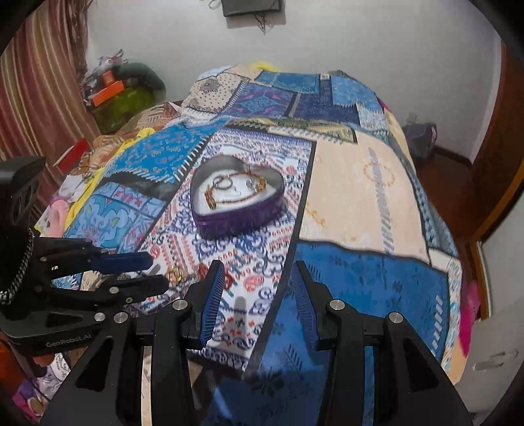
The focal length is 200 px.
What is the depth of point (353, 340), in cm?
5.5
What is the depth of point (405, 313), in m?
0.12
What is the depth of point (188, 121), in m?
0.50
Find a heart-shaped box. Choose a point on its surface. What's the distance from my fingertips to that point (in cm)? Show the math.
Where the fingertips would meet: pixel (257, 272), depth: about 12.9 cm
Heart-shaped box: pixel (244, 218), depth: about 18.5 cm
Forward = object depth - fingertip depth = 18.5 - 12.9 = 5.6 cm
Right of the fingertips: about -1.1 cm
Down from the fingertips: about -3.5 cm
Straight-line distance = sqrt(forward^2 + right^2 + down^2) = sqrt(5.6^2 + (-1.1)^2 + (-3.5)^2) = 6.7 cm
